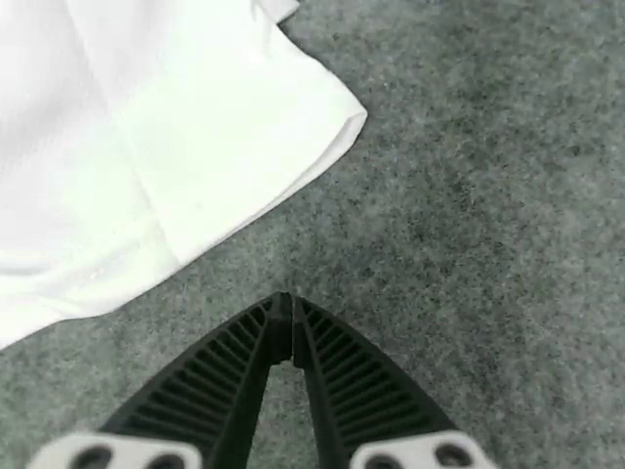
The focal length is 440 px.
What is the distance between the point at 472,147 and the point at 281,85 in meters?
0.065

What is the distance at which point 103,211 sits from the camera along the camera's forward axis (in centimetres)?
14.2

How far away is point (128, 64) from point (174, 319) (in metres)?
0.086

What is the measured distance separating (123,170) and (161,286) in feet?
0.131

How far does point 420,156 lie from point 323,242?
42 mm

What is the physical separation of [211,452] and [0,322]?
0.107m

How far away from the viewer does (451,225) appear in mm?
139

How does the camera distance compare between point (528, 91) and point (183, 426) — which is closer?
point (183, 426)

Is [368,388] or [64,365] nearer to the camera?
[368,388]

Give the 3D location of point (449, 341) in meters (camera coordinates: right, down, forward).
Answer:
(0.039, 0.033, 0.135)

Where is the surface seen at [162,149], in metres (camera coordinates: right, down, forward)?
(-0.052, -0.028, 0.144)

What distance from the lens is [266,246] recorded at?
140mm

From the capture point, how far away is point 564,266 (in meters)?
0.136

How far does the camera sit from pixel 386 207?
0.140 meters

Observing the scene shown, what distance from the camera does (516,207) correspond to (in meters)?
0.139

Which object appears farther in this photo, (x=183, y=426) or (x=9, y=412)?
(x=9, y=412)

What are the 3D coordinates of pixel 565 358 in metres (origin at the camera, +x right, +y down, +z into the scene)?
(0.074, 0.037, 0.134)

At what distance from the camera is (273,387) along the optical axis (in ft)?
0.444

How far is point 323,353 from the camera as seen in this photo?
0.101 meters

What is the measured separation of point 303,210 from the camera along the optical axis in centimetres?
14.1
